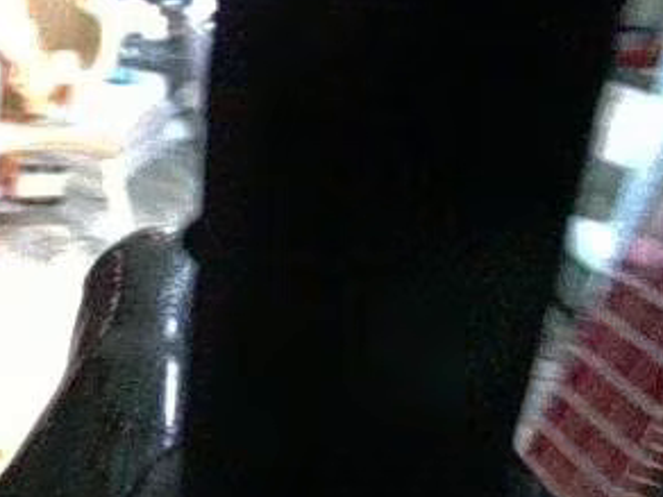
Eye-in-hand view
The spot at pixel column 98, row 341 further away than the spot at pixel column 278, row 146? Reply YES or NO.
YES.
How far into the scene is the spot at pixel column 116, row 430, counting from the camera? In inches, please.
2.6 inches.
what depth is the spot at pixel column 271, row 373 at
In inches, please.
2.2 inches.
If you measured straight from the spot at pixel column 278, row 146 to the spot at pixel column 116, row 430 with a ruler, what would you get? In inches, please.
1.0 inches.
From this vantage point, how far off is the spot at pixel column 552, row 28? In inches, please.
2.1 inches.
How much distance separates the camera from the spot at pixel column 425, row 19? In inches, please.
2.0 inches.
